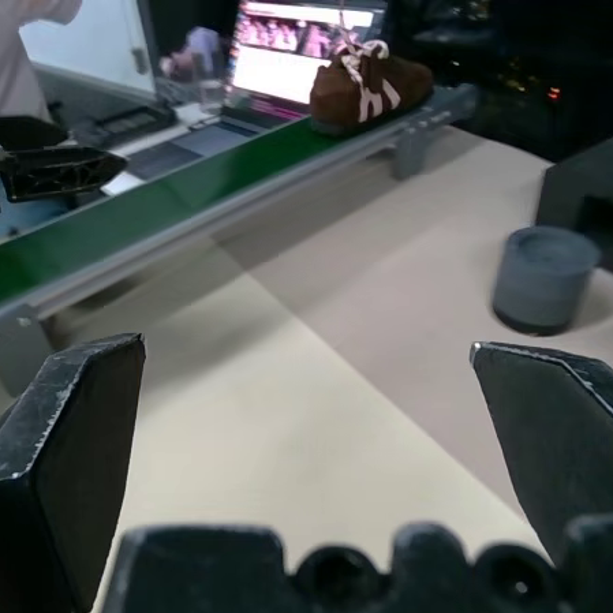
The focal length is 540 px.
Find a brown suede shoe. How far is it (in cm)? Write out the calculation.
Pixel: (367, 85)
Endpoints: (348, 44), (380, 120)
Size in pixels = sqrt((380 - 348)^2 + (120 - 44)^2) = 82 px
True size: about 8.0 cm
Distance from the camera = focal length * true size / size in pixels = 540 * 8.0 / 82 = 52.7 cm
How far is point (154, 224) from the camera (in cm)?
43.4
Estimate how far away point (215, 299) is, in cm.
47.6
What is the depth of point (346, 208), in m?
0.57
